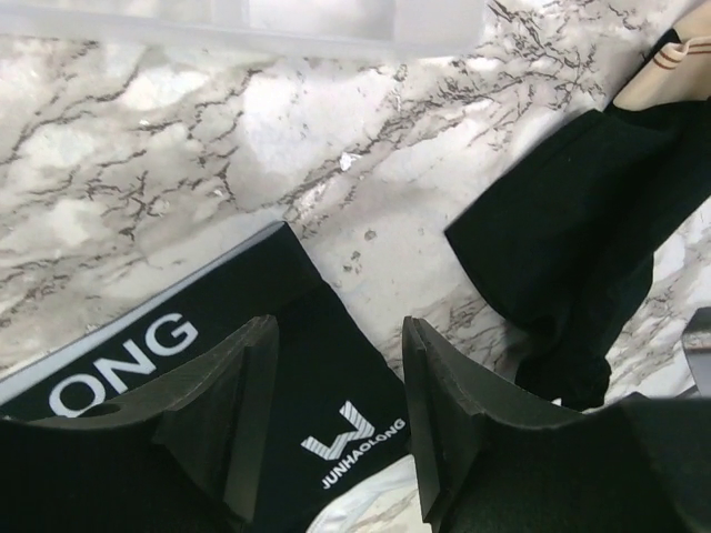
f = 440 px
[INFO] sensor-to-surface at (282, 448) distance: 0.23m
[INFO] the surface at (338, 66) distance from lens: 0.17m
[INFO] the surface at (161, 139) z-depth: 0.16m
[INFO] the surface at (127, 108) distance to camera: 0.15m
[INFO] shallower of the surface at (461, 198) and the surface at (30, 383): the surface at (30, 383)
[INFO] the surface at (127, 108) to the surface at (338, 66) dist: 0.08m
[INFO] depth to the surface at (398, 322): 0.24m
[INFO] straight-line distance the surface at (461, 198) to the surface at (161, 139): 0.14m
